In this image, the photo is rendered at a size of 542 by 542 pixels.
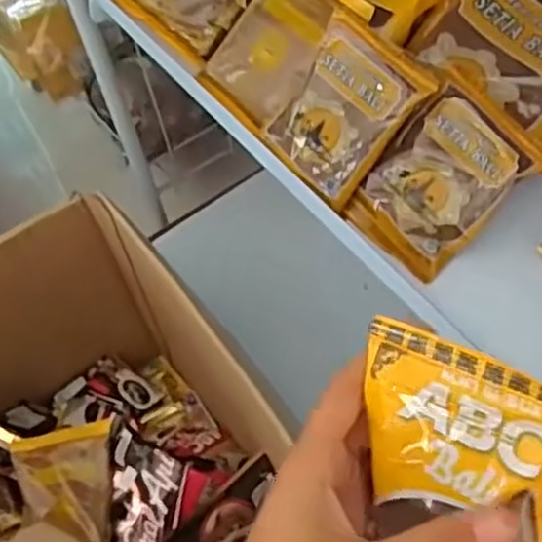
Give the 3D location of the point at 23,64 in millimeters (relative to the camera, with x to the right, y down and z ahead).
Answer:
(-354, -296, 1056)

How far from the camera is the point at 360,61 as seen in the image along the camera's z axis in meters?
0.484

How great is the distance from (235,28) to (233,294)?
20.65 inches

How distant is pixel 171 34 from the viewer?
0.602 metres

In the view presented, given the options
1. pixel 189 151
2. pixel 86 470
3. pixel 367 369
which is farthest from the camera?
pixel 189 151

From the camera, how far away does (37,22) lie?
3.220 ft

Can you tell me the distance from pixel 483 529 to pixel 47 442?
547 millimetres

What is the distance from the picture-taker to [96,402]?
2.827 ft

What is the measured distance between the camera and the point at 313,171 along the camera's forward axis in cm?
51.1

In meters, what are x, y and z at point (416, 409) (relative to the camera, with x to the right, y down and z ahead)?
(0.055, 0.052, 0.281)

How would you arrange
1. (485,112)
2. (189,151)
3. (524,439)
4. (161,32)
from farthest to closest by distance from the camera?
(189,151), (161,32), (485,112), (524,439)

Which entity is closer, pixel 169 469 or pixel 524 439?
pixel 524 439

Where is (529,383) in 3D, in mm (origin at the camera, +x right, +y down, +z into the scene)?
(90, 39, 259)

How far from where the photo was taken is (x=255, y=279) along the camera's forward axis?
1.053 metres

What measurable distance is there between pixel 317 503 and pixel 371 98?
285 mm

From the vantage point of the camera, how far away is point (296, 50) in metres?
0.535

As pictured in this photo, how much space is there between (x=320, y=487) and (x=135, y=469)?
1.512 feet

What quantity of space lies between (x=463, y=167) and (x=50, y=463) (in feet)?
1.549

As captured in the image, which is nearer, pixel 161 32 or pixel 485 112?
pixel 485 112

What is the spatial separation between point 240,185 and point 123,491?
1.512 ft

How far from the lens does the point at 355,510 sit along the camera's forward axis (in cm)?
29.8

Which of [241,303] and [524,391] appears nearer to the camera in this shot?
[524,391]

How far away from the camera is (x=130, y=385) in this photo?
2.914ft
